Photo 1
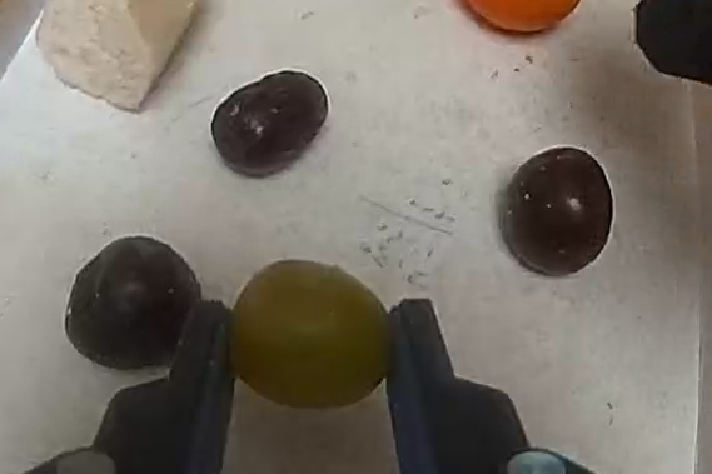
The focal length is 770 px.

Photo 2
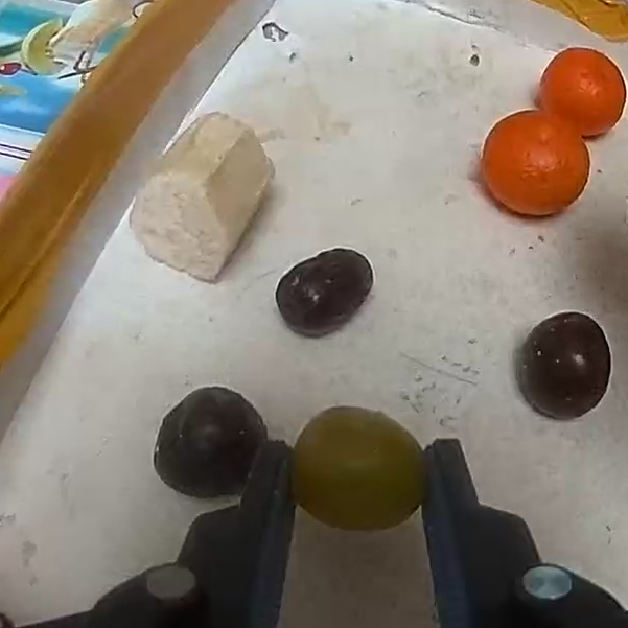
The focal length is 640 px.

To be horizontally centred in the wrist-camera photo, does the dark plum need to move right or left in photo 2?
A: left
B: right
B
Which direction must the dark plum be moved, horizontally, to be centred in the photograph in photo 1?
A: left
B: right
B
